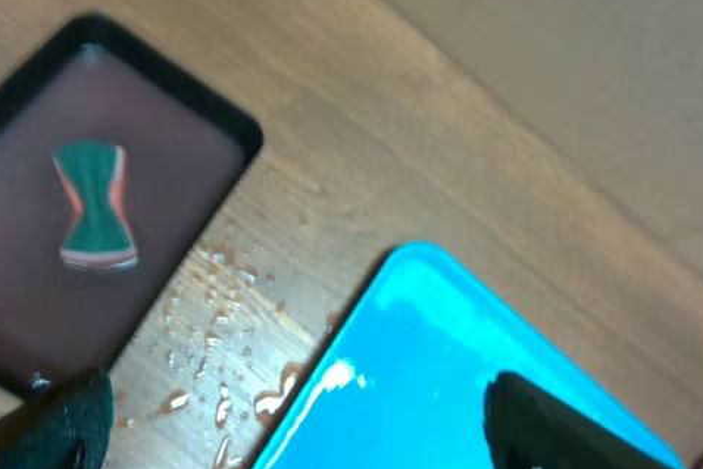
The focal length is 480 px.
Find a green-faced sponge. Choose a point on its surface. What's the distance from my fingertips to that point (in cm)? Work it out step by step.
Where the fingertips would meet: at (295, 392), depth ≈ 9.5 cm
Green-faced sponge: at (97, 249), depth ≈ 35.0 cm
Ahead = object depth - fingertip depth = 35.0 - 9.5 = 25.5 cm
Right of the fingertips ≈ -14.7 cm
Down from the fingertips ≈ -1.5 cm
Total distance = sqrt(ahead^2 + right^2 + down^2) = sqrt(25.5^2 + (-14.7)^2 + (-1.5)^2) = 29.5 cm
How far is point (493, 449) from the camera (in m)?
0.092
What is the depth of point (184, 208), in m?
0.407
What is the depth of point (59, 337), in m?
0.347
